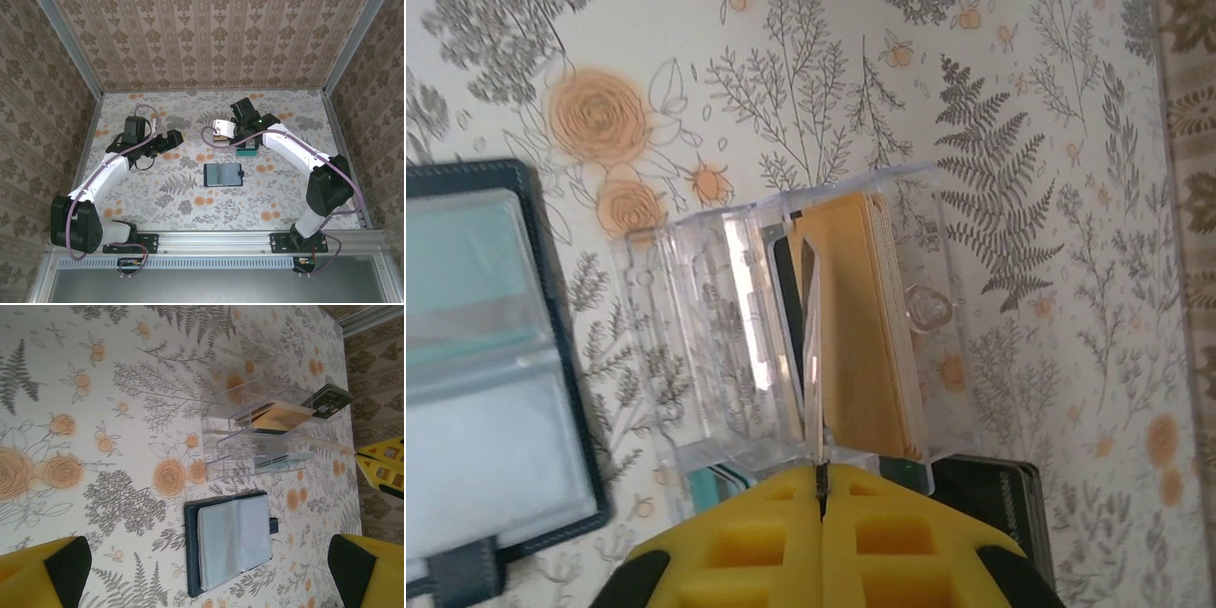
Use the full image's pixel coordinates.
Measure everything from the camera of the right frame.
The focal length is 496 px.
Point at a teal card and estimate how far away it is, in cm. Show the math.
Pixel: (470, 266)
Opposite edges: (448, 197), (477, 351)
Size in pixels = sqrt((477 - 448)**2 + (351 - 197)**2) = 157 px
Physical size ~ 5.8 cm
Distance from the camera = focal length * physical size / size in pixels = 496 * 5.8 / 157 = 18.3 cm
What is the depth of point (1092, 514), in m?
0.346
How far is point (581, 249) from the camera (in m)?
0.210
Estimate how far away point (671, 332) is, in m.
0.226
